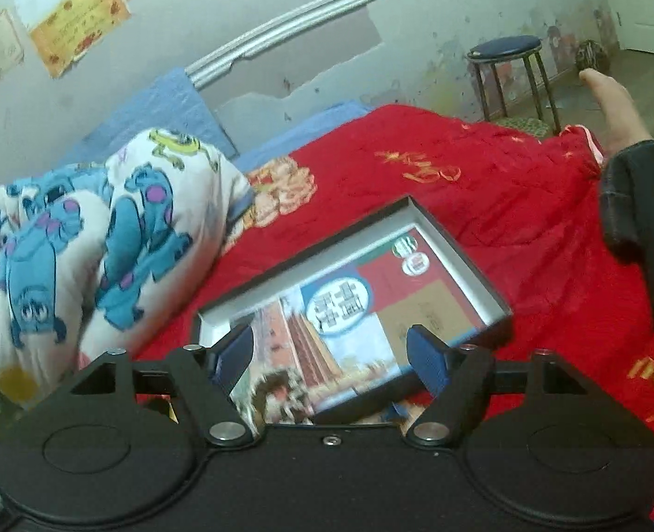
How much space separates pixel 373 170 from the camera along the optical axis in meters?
0.56

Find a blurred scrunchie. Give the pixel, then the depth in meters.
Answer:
(282, 394), 0.328 meters

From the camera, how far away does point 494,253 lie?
0.33m

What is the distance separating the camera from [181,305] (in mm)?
541

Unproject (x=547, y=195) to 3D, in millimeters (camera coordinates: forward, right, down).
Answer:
(331, 251, -76)

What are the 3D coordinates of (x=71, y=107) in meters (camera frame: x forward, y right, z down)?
(0.921, -0.951, -0.564)

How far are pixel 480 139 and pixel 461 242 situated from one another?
266 millimetres

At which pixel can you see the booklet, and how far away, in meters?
[357, 320], 0.355 meters

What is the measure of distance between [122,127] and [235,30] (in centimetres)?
53.8

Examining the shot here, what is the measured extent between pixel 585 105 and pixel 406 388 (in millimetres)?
1845

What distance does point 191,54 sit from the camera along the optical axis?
3.264ft

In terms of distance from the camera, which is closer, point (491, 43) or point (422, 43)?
point (491, 43)

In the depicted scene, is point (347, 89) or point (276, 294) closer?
point (276, 294)

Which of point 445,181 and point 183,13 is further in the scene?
point 183,13

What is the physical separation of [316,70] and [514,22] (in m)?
1.12

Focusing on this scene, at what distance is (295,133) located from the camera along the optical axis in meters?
1.00

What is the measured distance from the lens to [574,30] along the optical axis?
1.35m

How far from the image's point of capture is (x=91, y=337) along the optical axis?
1.576 feet

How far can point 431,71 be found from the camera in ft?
4.20
